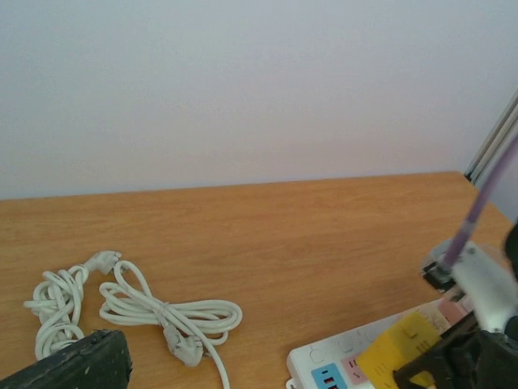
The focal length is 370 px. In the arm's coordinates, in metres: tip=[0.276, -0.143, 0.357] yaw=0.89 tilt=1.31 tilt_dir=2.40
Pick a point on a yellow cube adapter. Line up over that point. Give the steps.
Yellow cube adapter: pixel (413, 335)
Spot straight below the gripper: below the picture
Offset right in the picture ≈ 0.152 m
Offset up in the picture ≈ 0.141 m
Picture right, in the arm's axes = (cos(yaw), sin(yaw)) = (cos(0.89), sin(0.89)) = (0.629, 0.777)
Picture up, in the arm's axes = (-sin(yaw), cos(yaw)) = (-0.777, 0.629)
Move = offset right · picture right + offset up · picture up = 0.152 · (0.629, 0.777) + 0.141 · (-0.777, 0.629) = (-0.014, 0.207) m
Target = tip + move = (0.276, -0.143) + (-0.014, 0.207) = (0.262, 0.064) m
Distance to move = √((-0.014)² + 0.207²) = 0.207 m
Lined up before moving (within 0.02 m)? 0.207 ≥ 0.02, so no
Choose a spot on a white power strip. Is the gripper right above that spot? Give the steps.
White power strip: pixel (328, 381)
Spot straight below the gripper: below the picture
Offset right in the picture ≈ 0.105 m
Offset up in the picture ≈ 0.149 m
Picture right, in the arm's axes = (cos(yaw), sin(yaw)) = (cos(0.89), sin(0.89)) = (0.629, 0.777)
Picture up, in the arm's axes = (-sin(yaw), cos(yaw)) = (-0.777, 0.629)
Move = offset right · picture right + offset up · picture up = 0.105 · (0.629, 0.777) + 0.149 · (-0.777, 0.629) = (-0.050, 0.175) m
Target = tip + move = (0.276, -0.143) + (-0.050, 0.175) = (0.226, 0.032) m
Distance to move = √((-0.050)² + 0.175²) = 0.182 m
Lined up (within 0.02 m)? 0.182 ≥ 0.02, so no
